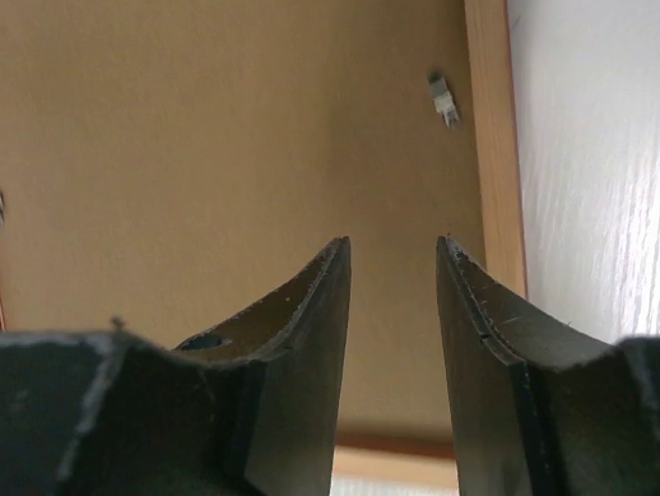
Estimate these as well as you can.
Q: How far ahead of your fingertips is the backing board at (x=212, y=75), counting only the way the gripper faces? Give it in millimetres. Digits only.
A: 123
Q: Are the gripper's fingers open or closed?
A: They are open, with a gap between the tips.
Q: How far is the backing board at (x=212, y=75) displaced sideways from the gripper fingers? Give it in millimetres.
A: left by 91
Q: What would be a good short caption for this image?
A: Gripper above a wood-edged brown panel
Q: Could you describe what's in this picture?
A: Two dark gripper fingers reach over a flat brown panel with a lighter wood-coloured border and a small metallic piece near its right edge, all resting on a pale surface.
